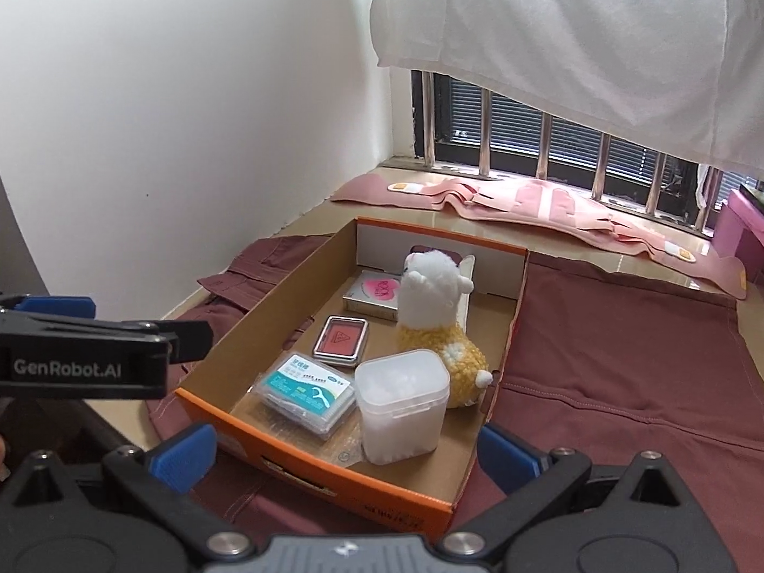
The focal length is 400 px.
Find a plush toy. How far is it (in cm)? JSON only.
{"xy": [433, 287], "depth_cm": 32.4}
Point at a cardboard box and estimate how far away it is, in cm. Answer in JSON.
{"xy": [397, 494], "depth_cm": 22.4}
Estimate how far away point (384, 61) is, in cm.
69.8
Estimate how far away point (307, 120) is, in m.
0.661
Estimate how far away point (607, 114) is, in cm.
56.8
